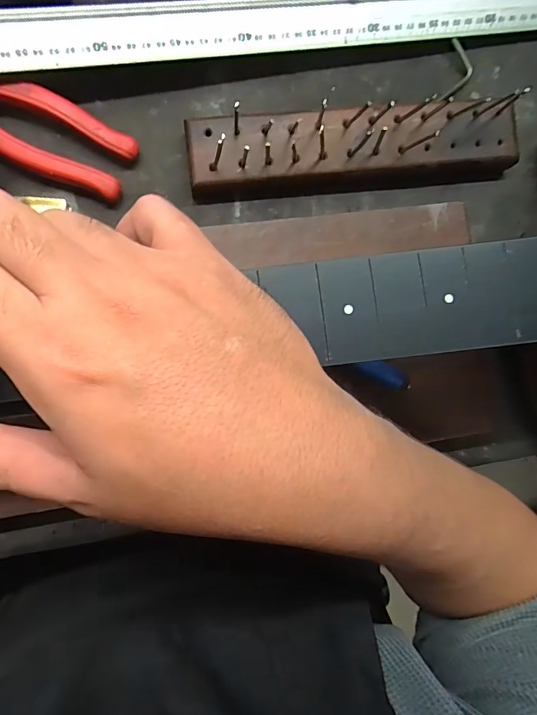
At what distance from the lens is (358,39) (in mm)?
327

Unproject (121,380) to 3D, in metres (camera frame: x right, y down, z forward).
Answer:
(-0.046, 0.007, 0.134)

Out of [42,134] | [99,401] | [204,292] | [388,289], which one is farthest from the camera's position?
[42,134]

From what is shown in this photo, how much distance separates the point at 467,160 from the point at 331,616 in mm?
328

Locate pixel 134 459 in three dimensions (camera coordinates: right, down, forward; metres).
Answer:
(-0.042, 0.032, 0.136)

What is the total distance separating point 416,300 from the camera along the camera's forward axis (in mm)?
203

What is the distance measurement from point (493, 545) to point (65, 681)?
0.230m

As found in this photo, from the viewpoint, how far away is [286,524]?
150mm

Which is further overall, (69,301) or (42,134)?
(42,134)

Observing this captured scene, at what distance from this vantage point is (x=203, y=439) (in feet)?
0.455

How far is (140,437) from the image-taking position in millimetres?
135

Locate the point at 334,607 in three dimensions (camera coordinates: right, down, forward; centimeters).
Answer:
(3.8, 14.4, 24.8)

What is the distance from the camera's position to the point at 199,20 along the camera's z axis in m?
0.300

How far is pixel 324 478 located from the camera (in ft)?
0.497

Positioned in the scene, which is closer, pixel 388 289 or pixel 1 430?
pixel 1 430

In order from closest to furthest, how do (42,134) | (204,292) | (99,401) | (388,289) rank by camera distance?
1. (99,401)
2. (204,292)
3. (388,289)
4. (42,134)

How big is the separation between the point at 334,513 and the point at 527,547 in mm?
172

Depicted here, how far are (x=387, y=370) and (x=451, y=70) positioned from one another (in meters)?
0.262

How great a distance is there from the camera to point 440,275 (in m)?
0.205

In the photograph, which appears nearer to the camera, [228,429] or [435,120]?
[228,429]

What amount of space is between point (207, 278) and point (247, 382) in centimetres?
4.2

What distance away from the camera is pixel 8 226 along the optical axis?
0.443 ft
